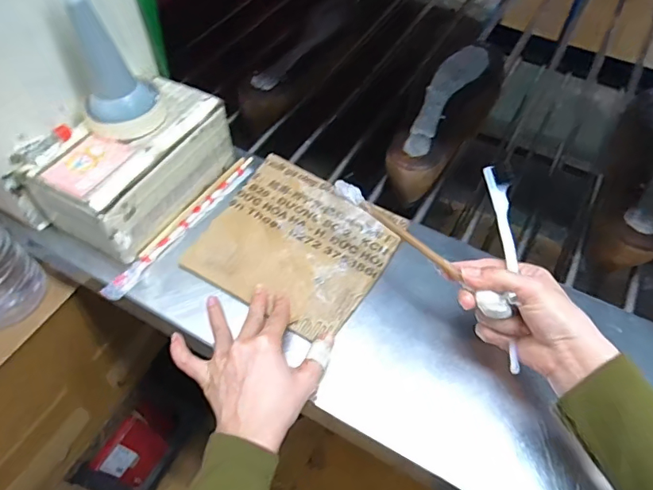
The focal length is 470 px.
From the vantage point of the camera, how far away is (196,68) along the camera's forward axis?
95.9 cm

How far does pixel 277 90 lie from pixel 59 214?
1.136ft

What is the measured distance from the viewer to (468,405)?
0.613m

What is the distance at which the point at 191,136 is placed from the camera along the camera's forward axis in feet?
1.699

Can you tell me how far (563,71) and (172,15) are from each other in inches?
37.67

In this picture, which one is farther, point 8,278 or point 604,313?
point 8,278

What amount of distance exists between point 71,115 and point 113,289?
0.197 meters

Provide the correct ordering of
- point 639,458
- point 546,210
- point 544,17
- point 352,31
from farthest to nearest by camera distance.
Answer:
point 546,210 → point 544,17 → point 352,31 → point 639,458

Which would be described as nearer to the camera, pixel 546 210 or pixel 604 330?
pixel 604 330

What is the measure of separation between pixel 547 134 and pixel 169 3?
3.282 ft

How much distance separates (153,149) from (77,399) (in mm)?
425

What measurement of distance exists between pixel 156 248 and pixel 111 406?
40.2cm

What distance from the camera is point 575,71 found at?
119.6 centimetres

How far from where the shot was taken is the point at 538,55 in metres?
1.230

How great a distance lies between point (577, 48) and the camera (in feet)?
3.832

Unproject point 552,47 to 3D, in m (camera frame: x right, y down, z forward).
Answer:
(0.576, -0.503, 1.202)

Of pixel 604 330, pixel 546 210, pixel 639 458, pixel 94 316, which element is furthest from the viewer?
pixel 546 210

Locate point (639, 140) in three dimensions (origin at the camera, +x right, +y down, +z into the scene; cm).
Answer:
(39.7, -13.2, 59.8)

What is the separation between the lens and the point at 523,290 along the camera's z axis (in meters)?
0.359

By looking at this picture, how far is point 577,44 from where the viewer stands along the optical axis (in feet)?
3.814

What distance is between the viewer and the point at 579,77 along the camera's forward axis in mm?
1193

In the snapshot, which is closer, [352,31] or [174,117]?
[174,117]

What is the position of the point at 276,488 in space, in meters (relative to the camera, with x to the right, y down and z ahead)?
(-0.115, 0.560, 1.089)
